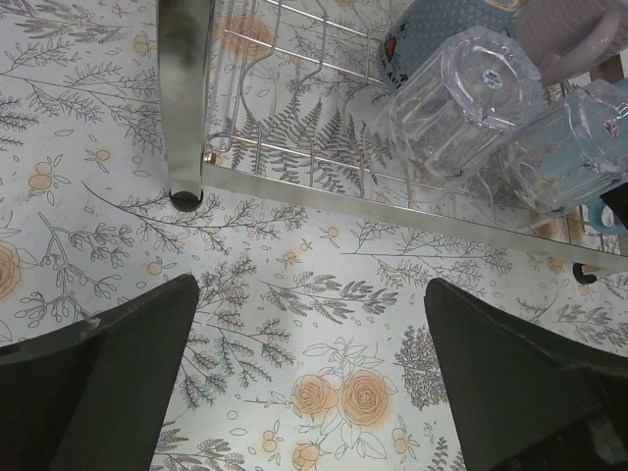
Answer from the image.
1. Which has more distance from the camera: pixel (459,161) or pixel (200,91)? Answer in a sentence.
That's pixel (459,161).
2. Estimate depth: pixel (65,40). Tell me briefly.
280 mm, roughly.
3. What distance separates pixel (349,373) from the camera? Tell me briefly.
Maybe 280 mm.
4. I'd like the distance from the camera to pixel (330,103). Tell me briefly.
339 mm.
